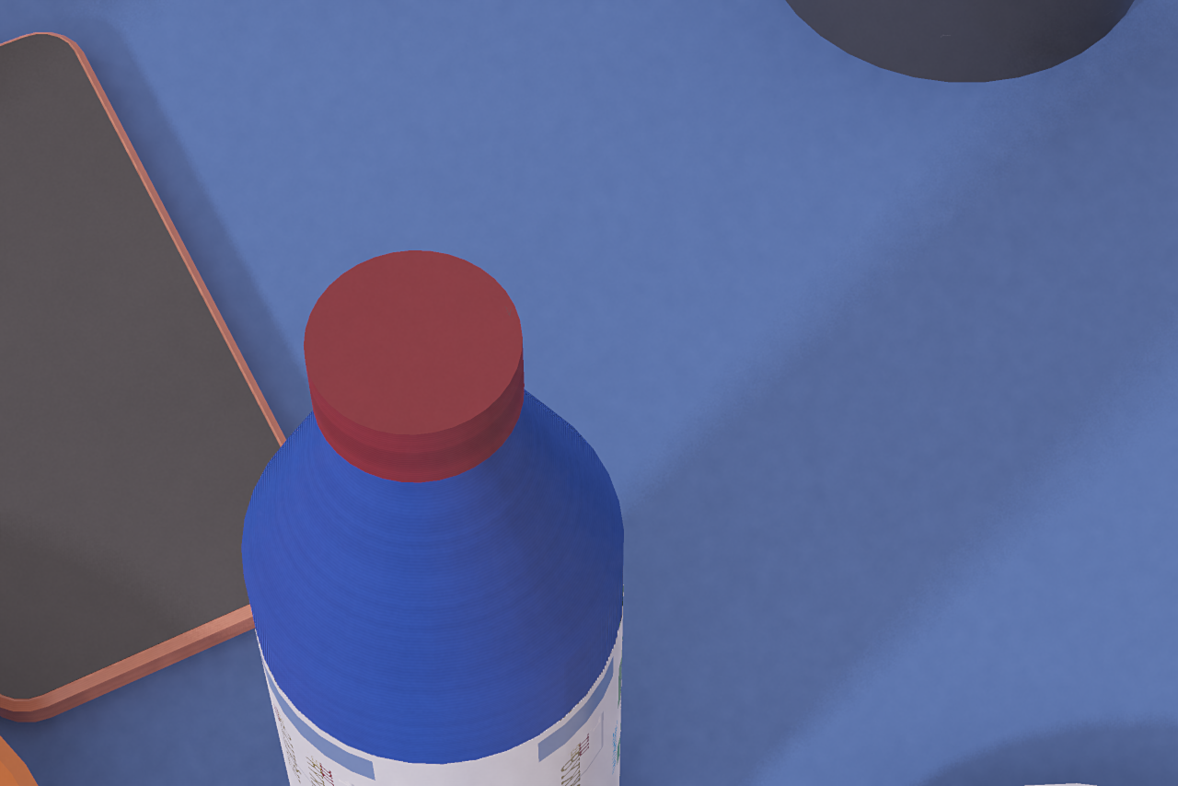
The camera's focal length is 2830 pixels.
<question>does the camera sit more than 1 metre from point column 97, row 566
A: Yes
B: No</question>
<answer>B</answer>
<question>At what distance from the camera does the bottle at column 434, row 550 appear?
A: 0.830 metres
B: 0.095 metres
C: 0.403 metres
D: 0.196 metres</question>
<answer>C</answer>
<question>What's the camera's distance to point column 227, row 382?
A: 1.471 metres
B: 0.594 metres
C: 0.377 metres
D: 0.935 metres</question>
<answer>B</answer>
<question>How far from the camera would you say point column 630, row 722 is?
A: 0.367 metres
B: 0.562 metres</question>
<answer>B</answer>
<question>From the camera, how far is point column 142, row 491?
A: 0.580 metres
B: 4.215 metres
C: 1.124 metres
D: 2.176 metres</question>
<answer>A</answer>
